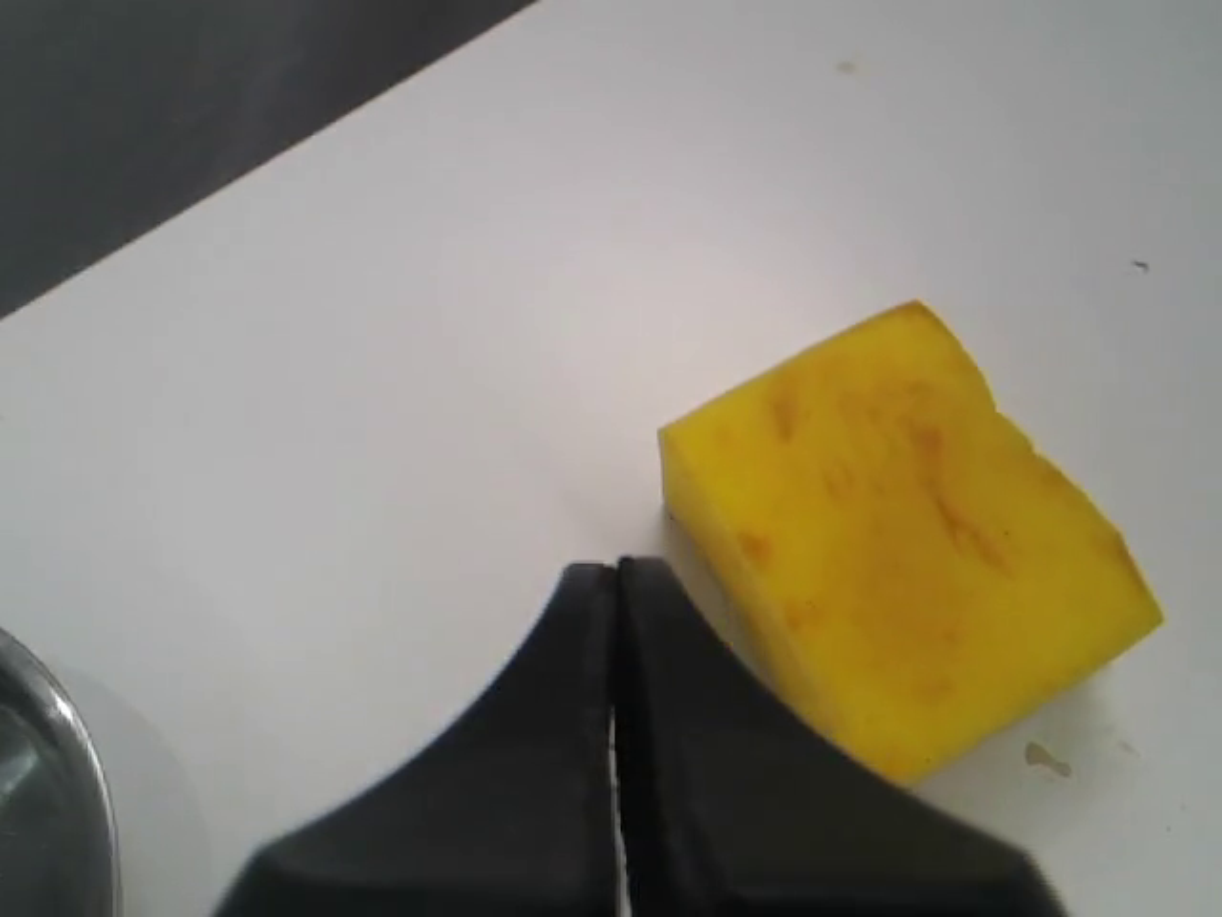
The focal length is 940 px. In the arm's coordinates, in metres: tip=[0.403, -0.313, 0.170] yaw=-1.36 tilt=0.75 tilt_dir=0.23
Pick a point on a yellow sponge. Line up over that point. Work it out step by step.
Yellow sponge: pixel (927, 581)
Going straight down, the gripper lands at: (623, 751)
Gap right in the image ≈ 0.087 m
Gap up in the image ≈ 0.043 m
Image right, in the arm's axes = (cos(yaw), sin(yaw)) = (cos(-1.36), sin(-1.36)) = (0.209, -0.978)
Image up, in the arm's axes = (-sin(yaw), cos(yaw)) = (0.978, 0.209)
Move = gap right · image right + gap up · image up = 0.087 · (0.209, -0.978) + 0.043 · (0.978, 0.209) = (0.060, -0.076) m
Goal = tip + move = (0.403, -0.313) + (0.060, -0.076) = (0.463, -0.389) m
Length of the move = √(0.060² + (-0.076)²) = 0.097 m
Already lined up (within 0.02 m)? 0.097 ≥ 0.02, so no
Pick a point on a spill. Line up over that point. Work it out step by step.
Spill: pixel (1037, 755)
Going straight down, the gripper lands at: (623, 751)
Gap right in the image ≈ 0.131 m
Gap up in the image ≈ -0.001 m
Image right, in the arm's axes = (cos(yaw), sin(yaw)) = (cos(-1.36), sin(-1.36)) = (0.209, -0.978)
Image up, in the arm's axes = (-sin(yaw), cos(yaw)) = (0.978, 0.209)
Move = gap right · image right + gap up · image up = 0.131 · (0.209, -0.978) + (-0.001) · (0.978, 0.209) = (0.026, -0.128) m
Goal = tip + move = (0.403, -0.313) + (0.026, -0.128) = (0.429, -0.441) m
Length of the move = √(0.026² + (-0.128)²) = 0.131 m
Already lined up (within 0.02 m)? 0.131 ≥ 0.02, so no
